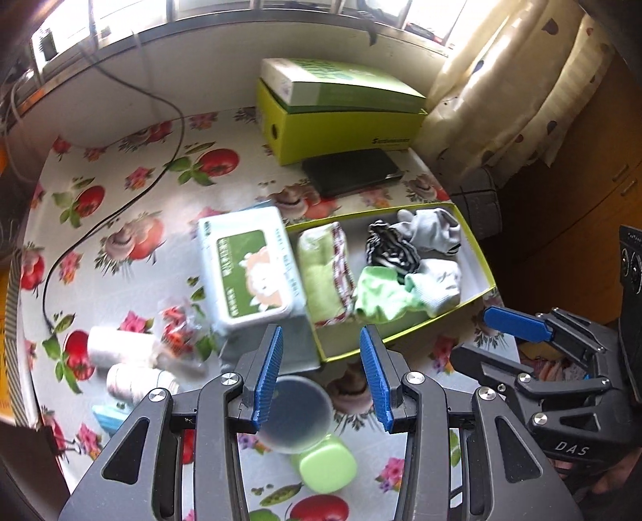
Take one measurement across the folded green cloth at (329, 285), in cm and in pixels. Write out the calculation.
Real size: about 10.8 cm
Opposite edges: (317, 227), (337, 323)
Size in pixels = sqrt((337 - 317)^2 + (323 - 227)^2) = 98 px
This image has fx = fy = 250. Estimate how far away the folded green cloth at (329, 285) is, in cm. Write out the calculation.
Distance from the camera = focal length * real size / size in pixels = 250 * 10.8 / 98 = 27.6 cm
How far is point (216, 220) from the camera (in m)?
0.234
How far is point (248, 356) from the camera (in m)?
0.093
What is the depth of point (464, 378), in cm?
27.1
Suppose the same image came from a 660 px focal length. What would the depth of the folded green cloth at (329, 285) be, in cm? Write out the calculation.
Distance from the camera = focal length * real size / size in pixels = 660 * 10.8 / 98 = 72.7 cm
